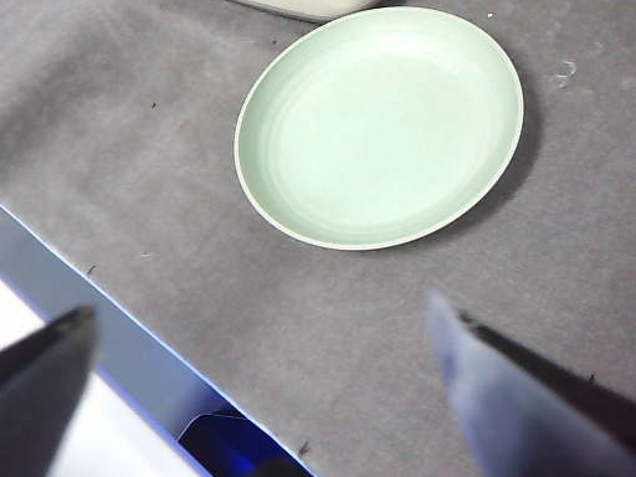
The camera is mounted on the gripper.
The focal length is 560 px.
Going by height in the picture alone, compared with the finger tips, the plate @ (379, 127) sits higher.
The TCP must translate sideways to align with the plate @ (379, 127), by 8.1 centimetres right.
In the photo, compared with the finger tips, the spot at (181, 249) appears higher.
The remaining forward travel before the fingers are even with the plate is 28.5 centimetres.
